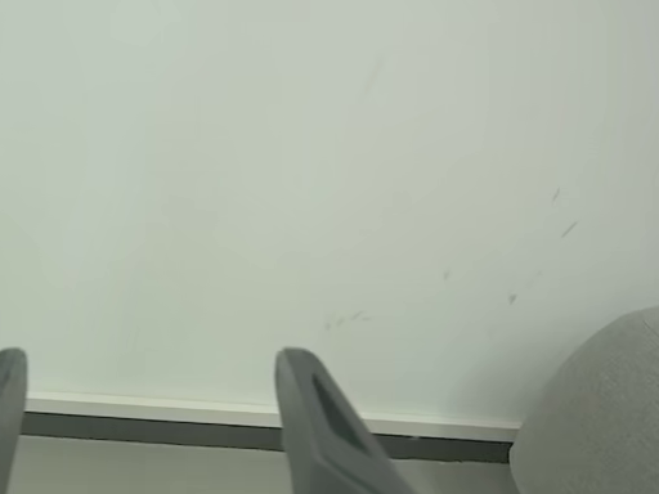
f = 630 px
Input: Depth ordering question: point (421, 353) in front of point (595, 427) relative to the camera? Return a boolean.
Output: False
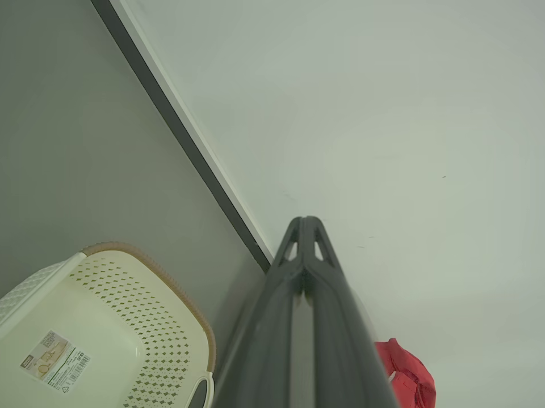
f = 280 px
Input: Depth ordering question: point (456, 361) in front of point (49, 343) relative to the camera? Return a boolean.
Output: False
